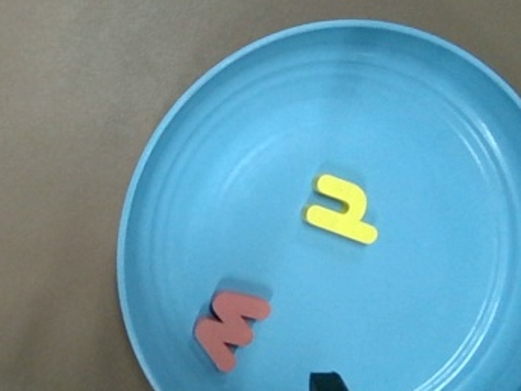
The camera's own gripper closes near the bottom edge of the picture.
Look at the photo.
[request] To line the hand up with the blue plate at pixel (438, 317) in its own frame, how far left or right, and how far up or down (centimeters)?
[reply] 13 centimetres to the right; 2 centimetres down
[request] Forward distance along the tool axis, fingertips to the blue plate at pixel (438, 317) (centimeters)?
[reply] about 10 centimetres
